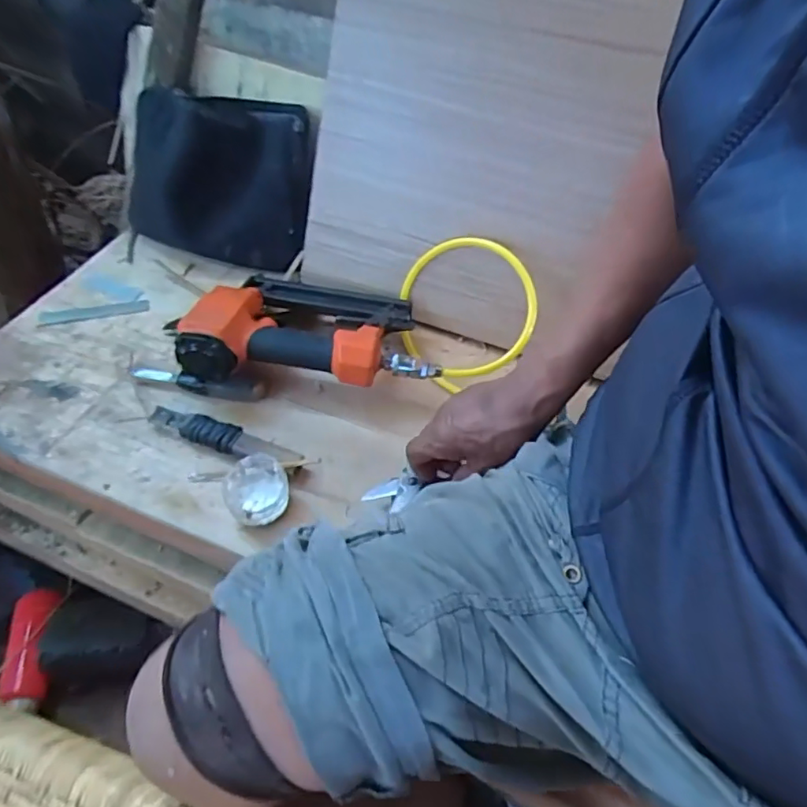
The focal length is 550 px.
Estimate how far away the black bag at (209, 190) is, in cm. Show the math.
Edges: (132, 168), (310, 192)
Real size ≈ 21.6 cm
Size in pixels = sqrt((310 - 132)^2 + (192 - 168)^2) = 180 px
Distance from the camera = focal length * real size / size in pixels = 550 * 21.6 / 180 = 66.0 cm
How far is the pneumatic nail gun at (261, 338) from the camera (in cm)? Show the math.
Edges: (177, 362), (438, 367)
Real size ≈ 27.6 cm
Size in pixels = sqrt((438 - 177)^2 + (367 - 362)^2) = 261 px
Distance from the camera = focal length * real size / size in pixels = 550 * 27.6 / 261 = 58.2 cm
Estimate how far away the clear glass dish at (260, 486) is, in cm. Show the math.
Edges: (256, 454), (256, 528)
Real size ≈ 6.5 cm
Size in pixels = 528 - 454 = 74 px
Distance from the camera = focal length * real size / size in pixels = 550 * 6.5 / 74 = 48.3 cm
